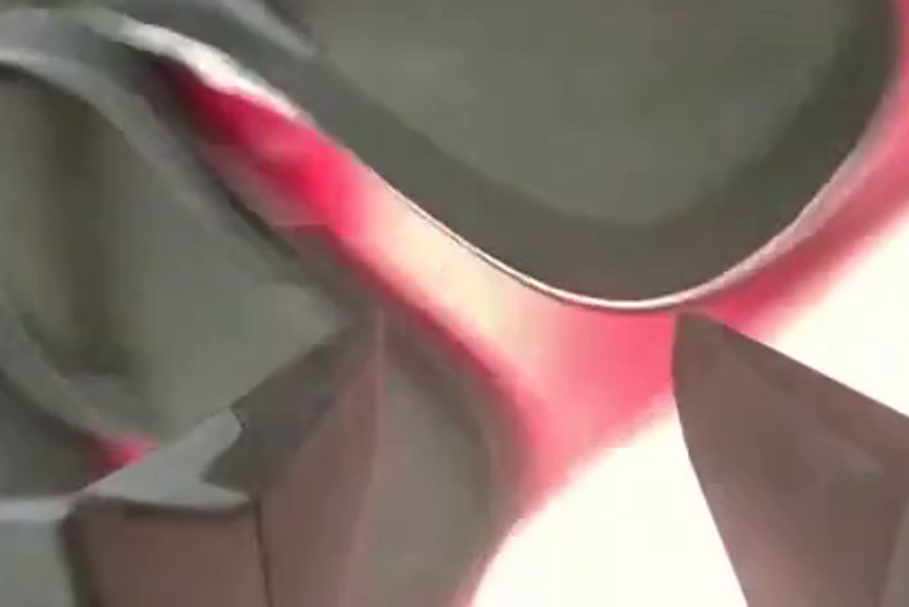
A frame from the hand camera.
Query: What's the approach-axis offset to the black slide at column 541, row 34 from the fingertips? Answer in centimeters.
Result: The black slide at column 541, row 34: 9.2 cm.
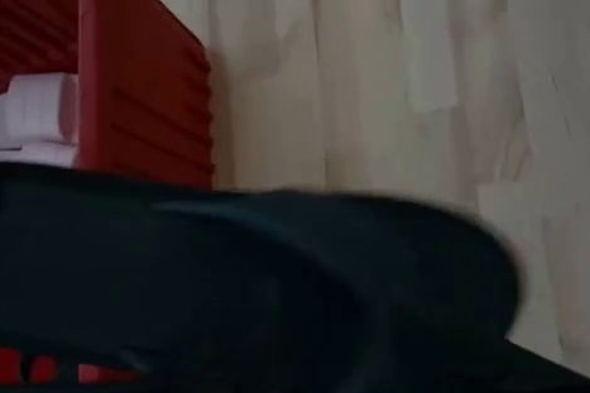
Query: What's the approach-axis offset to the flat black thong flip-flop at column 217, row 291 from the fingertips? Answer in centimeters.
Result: The flat black thong flip-flop at column 217, row 291: 6.4 cm.
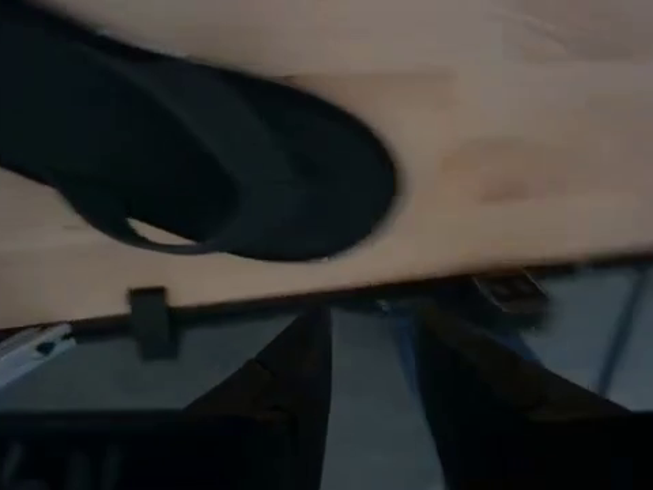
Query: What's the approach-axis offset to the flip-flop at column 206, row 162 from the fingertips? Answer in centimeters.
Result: The flip-flop at column 206, row 162: 13.9 cm.
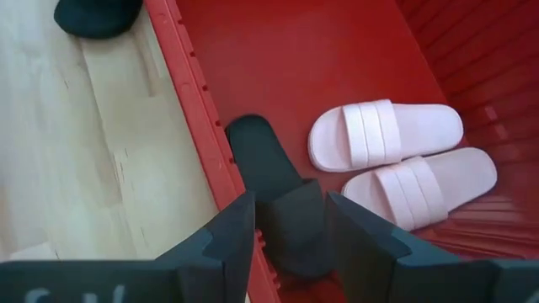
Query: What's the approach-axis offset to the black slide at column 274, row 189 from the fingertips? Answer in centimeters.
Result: The black slide at column 274, row 189: 22.6 cm.
